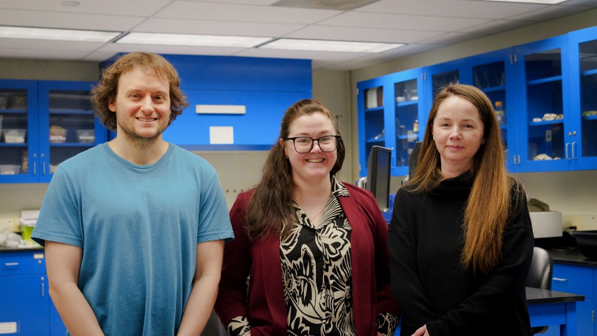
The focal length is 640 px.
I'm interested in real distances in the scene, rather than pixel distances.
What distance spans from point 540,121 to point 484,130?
284cm

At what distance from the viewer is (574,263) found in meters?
3.81

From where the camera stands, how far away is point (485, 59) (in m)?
4.77

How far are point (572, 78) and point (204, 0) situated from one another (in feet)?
7.80

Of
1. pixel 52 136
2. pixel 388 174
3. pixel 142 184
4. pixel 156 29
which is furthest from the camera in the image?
pixel 52 136

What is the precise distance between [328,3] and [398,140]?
6.63 feet

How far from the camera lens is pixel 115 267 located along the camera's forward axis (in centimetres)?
158

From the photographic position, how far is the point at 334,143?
6.22 feet

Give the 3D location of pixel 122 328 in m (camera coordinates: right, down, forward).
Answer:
(-0.44, 0.40, 1.60)

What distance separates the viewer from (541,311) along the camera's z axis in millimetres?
2611

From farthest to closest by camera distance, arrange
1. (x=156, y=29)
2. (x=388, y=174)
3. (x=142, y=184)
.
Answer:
(x=156, y=29)
(x=388, y=174)
(x=142, y=184)

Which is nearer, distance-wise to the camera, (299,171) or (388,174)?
(299,171)

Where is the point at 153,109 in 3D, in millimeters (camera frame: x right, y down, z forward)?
(-373, -149, 1637)

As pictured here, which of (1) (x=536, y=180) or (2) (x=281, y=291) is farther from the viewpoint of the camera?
(1) (x=536, y=180)

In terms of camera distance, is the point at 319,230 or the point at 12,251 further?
the point at 12,251

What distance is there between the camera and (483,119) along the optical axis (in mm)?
1777

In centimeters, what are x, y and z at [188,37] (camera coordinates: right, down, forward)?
(-85, -102, 496)

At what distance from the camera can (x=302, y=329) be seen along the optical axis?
179 centimetres

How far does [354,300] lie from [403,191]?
13.6 inches

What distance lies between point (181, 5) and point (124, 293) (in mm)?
2729

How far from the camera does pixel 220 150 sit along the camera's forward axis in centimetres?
580

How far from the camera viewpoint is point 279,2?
3936 mm

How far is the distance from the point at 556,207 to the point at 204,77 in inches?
123
